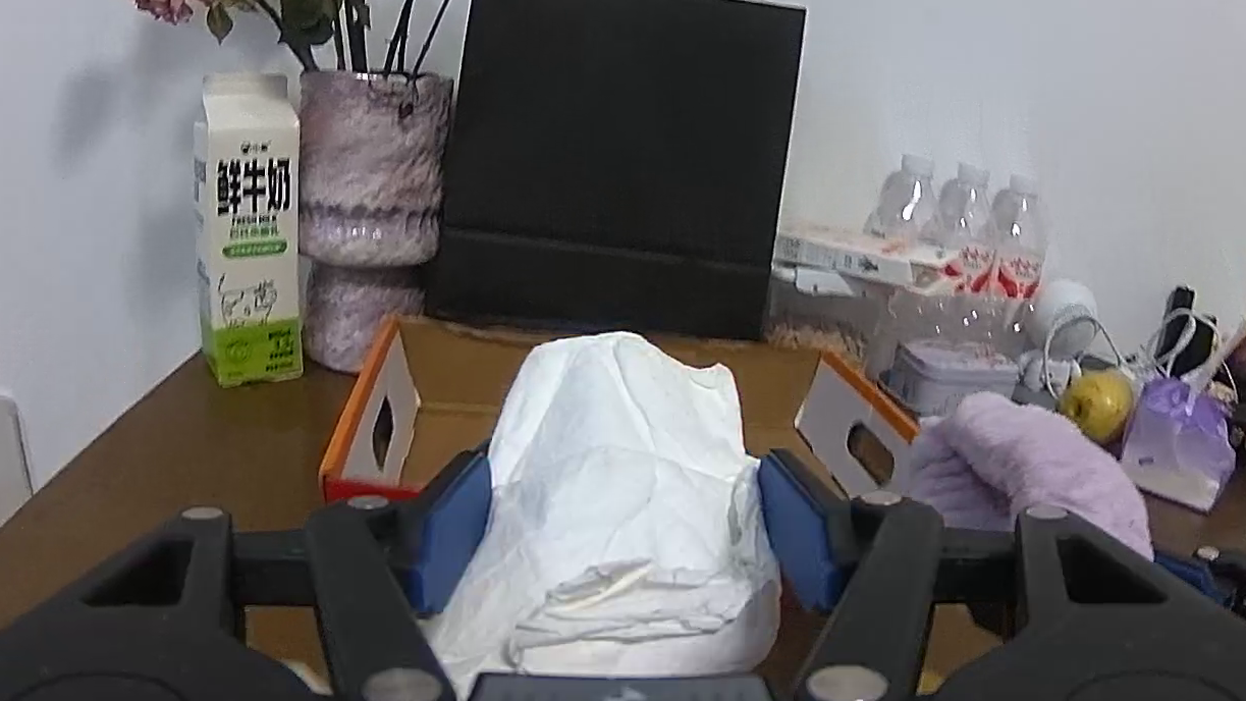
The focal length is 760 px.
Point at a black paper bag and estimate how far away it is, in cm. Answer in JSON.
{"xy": [623, 169], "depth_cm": 57.3}
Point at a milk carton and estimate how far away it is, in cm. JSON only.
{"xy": [247, 232], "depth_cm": 51.7}
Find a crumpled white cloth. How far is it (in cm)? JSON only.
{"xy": [623, 517], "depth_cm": 13.1}
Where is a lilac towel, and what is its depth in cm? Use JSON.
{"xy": [1028, 477], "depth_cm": 18.0}
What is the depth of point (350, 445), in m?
0.354
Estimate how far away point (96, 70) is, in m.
0.624
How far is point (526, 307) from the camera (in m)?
0.594
